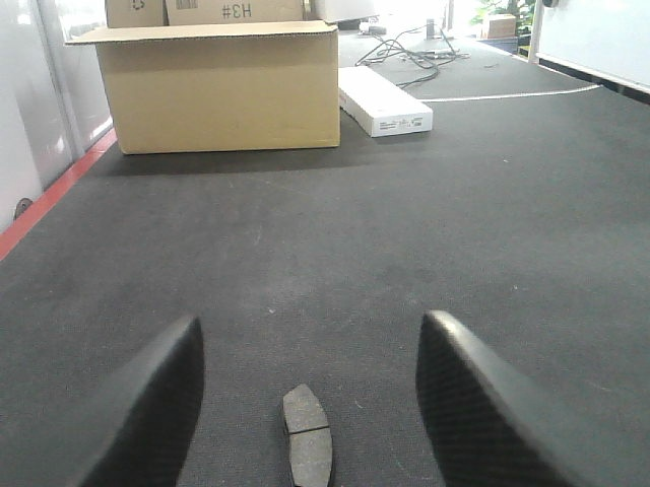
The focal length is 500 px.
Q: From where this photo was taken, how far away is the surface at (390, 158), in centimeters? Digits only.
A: 96.9
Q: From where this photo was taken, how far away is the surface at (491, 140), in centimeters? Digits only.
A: 103.9
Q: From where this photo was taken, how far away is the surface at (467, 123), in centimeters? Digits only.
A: 115.0
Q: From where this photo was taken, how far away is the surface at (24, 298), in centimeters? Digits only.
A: 59.0
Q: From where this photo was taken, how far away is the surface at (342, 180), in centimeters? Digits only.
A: 88.3
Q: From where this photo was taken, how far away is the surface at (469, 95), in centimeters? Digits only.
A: 138.2
